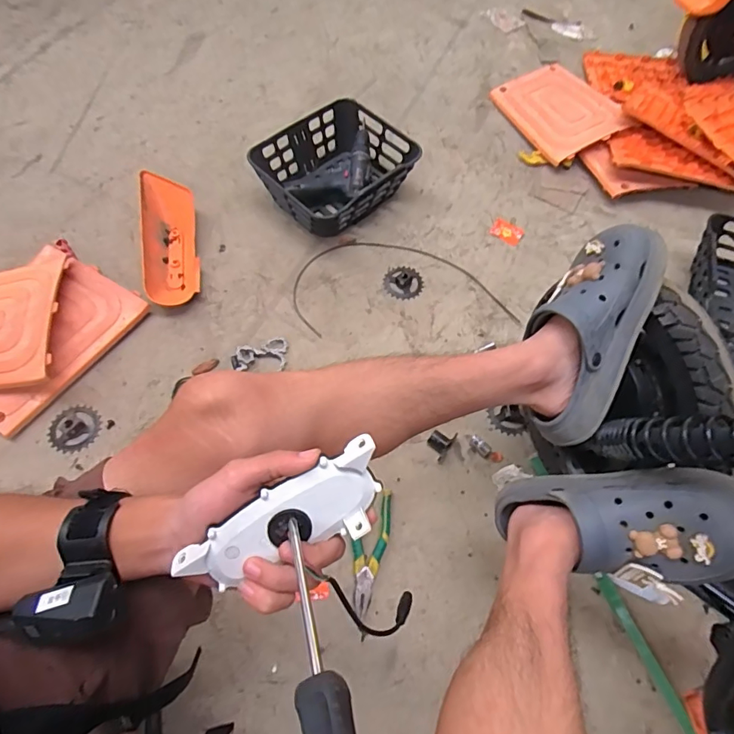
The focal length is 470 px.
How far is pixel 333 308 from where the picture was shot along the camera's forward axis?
3.226ft

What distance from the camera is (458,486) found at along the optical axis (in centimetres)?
82.5

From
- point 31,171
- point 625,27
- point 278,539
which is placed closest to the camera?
point 278,539

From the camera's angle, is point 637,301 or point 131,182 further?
point 131,182

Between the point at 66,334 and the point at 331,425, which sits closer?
the point at 331,425

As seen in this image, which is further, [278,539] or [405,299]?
[405,299]

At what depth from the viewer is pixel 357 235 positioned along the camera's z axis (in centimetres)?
107.1

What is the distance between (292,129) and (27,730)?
1.09 m

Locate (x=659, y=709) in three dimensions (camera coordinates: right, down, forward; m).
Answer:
(0.434, 0.508, 0.695)

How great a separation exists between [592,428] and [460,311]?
0.49 metres

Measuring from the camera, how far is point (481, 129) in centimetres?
126.1

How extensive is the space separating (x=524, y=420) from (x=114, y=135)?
3.956ft

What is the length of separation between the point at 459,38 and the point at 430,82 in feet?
0.83

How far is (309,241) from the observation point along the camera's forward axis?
1.06 metres

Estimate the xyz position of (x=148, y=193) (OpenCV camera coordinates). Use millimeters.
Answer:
(-479, -381, 1030)

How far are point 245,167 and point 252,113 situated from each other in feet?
0.74

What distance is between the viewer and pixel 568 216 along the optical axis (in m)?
1.12

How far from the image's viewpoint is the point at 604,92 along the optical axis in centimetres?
131.4

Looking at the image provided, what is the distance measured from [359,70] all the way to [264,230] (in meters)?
0.63

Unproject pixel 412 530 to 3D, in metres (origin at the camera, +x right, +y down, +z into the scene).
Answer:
(0.077, 0.274, 0.787)

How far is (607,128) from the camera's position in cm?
120.5

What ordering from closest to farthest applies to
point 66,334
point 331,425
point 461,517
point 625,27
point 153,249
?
1. point 331,425
2. point 461,517
3. point 66,334
4. point 153,249
5. point 625,27

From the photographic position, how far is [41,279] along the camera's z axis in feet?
3.00
